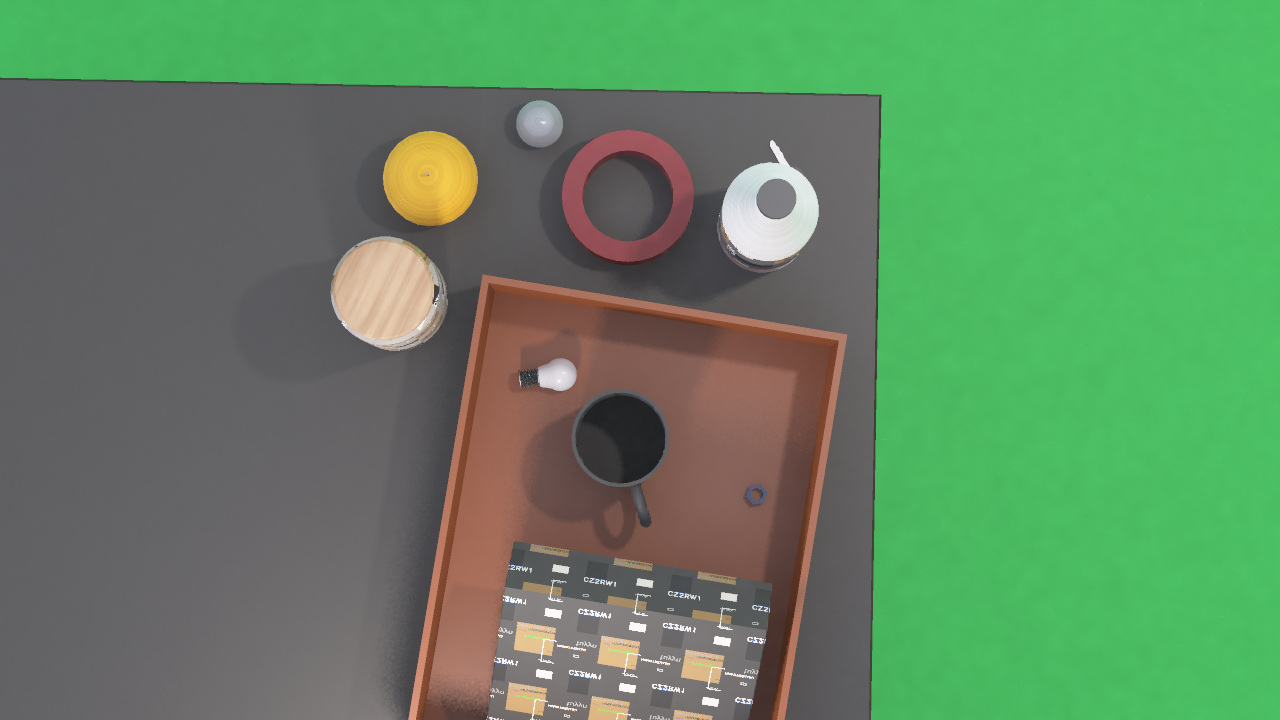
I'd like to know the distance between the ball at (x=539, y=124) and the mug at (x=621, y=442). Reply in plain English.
Measured in 3D, the distance from the ball at (x=539, y=124) to the mug at (x=621, y=442) is 0.9 ft.

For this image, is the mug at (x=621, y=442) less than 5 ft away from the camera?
no

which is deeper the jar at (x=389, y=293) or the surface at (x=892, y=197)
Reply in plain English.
Between the jar at (x=389, y=293) and the surface at (x=892, y=197), the more distant from the lens is the surface at (x=892, y=197).

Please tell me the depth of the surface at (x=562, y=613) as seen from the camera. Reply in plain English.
Seen from the camera, the surface at (x=562, y=613) lies at a depth of 8.7 ft.

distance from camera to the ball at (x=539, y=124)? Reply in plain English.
In this image, the depth of the ball at (x=539, y=124) is roughly 9.1 ft.

